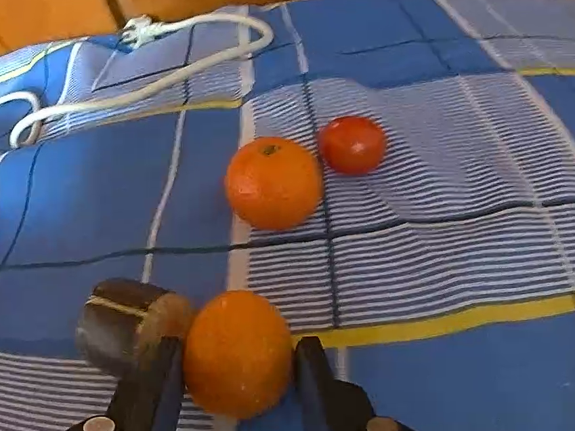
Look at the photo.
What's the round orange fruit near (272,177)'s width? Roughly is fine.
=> roughly 4 cm
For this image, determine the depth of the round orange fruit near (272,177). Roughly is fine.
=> roughly 16 cm
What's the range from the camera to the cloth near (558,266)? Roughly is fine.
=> roughly 12 cm
